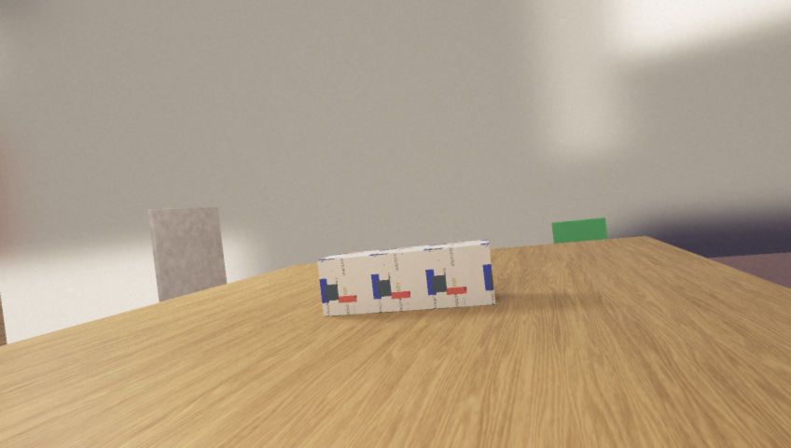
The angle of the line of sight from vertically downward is 89 deg.
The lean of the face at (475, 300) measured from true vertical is 0 deg.
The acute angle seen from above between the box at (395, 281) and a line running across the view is 11 deg.
